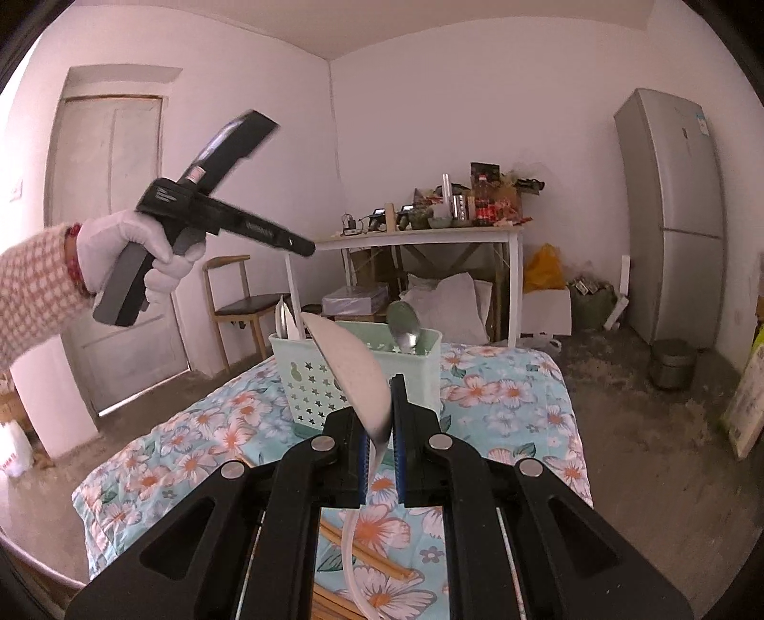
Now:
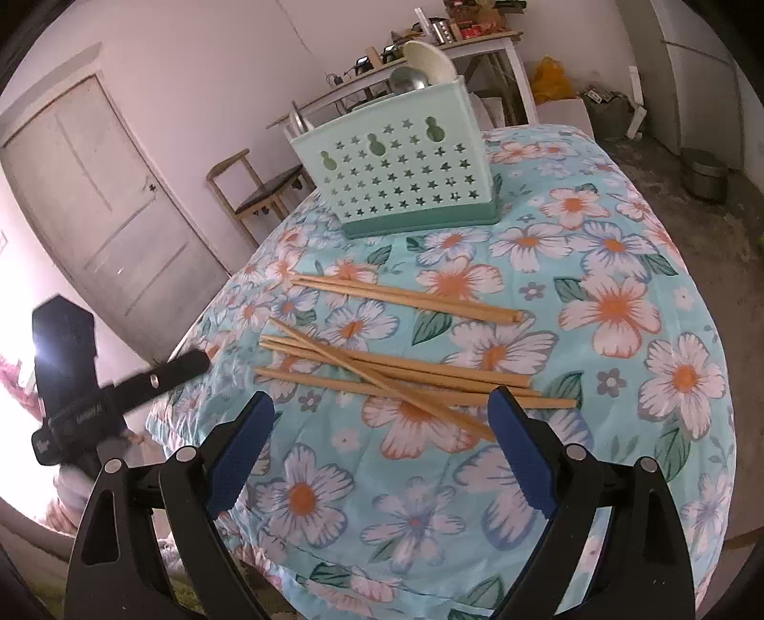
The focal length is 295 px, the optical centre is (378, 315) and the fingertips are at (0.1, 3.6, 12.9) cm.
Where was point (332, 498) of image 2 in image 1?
out of view
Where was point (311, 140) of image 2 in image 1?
[285, 348]
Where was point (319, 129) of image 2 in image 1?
[294, 343]
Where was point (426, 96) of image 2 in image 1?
[398, 361]
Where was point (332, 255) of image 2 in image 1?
[276, 451]
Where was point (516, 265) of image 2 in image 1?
[426, 528]
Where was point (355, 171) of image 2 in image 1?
[315, 391]
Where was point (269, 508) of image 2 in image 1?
out of view
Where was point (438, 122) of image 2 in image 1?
[404, 380]
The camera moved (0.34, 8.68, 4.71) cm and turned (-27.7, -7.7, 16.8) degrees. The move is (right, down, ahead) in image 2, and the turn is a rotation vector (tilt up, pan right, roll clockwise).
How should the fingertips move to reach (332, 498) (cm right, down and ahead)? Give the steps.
Same point in image 1: out of view, so can't triangulate
Estimated depth ≈ 14.1 cm
Right of the camera ≈ -2.6 cm
Down from the camera ≈ 10.2 cm
From the fingertips = (right, down, depth) − fingertips = (-2.6, 10.2, 14.1) − (0.1, 3.6, 12.9) = (-2.7, 6.6, 1.2) cm
Would the fingertips close on that exact spot? no
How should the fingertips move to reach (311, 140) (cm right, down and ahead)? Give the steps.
Same point in image 1: (285, 348)
Lens distortion: too large to triangulate
Estimated depth ≈ 25.8 cm
Right of the camera ≈ -6.8 cm
Down from the camera ≈ -18.0 cm
From the fingertips = (right, down, depth) − fingertips = (-6.8, -18.0, 25.8) − (0.1, 3.6, 12.9) = (-6.9, -21.6, 12.9) cm
Would the fingertips close on that exact spot? no
